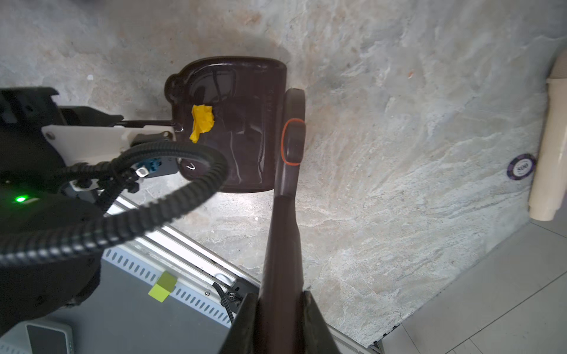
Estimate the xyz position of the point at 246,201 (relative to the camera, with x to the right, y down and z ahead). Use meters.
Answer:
(-0.046, 0.016, 0.337)

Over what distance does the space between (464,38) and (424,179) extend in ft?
0.595

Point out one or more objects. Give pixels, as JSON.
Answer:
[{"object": "cream cylinder", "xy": [550, 146]}, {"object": "purple chip", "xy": [520, 167]}, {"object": "brown brush", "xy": [293, 129]}]

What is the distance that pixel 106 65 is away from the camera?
27.1 cm

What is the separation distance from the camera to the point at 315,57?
0.884 ft

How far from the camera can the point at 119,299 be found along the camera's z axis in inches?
15.65

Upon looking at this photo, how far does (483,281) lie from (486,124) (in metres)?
0.312

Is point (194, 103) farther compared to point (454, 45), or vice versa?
point (454, 45)

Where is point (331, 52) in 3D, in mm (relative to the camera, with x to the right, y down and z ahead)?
(78, -175, 268)

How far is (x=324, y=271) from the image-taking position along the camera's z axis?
38.5 centimetres

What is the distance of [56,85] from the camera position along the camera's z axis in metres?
0.278

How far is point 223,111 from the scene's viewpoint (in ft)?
0.791

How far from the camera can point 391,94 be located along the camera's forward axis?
28.5 cm

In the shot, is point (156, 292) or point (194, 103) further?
point (156, 292)

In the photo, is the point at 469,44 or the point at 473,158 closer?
the point at 469,44

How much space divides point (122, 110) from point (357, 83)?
0.339 metres

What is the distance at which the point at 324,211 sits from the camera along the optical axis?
345 mm

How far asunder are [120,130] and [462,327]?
0.635 m
